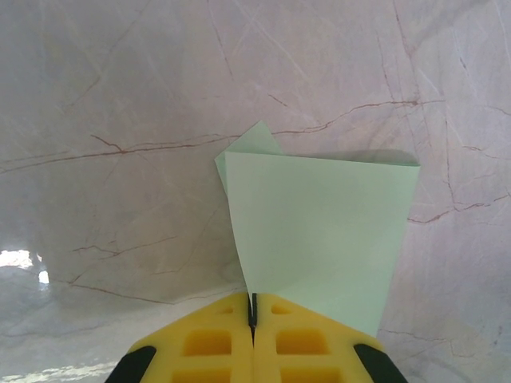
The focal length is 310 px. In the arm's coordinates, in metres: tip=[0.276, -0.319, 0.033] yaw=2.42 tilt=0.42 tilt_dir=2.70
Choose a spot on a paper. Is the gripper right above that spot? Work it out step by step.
Paper: at (318, 223)
Spot straight below the gripper: (235, 283)
Offset right in the picture ≈ 0.029 m
Offset up in the picture ≈ 0.018 m
Picture right, in the arm's axes = (cos(yaw), sin(yaw)) = (cos(2.42), sin(2.42)) = (-0.751, 0.661)
Picture up, in the arm's axes = (-sin(yaw), cos(yaw)) = (-0.661, -0.751)
Move = offset right × picture right + offset up × picture up = 0.029 × (-0.751, 0.661) + 0.018 × (-0.661, -0.751) = (-0.034, 0.006) m
New position = tip + move = (0.276, -0.319) + (-0.034, 0.006) = (0.242, -0.313) m
Distance to move = √((-0.034)² + 0.006²) = 0.035 m
Lined up (within 0.02 m)? 0.035 ≥ 0.02, so no
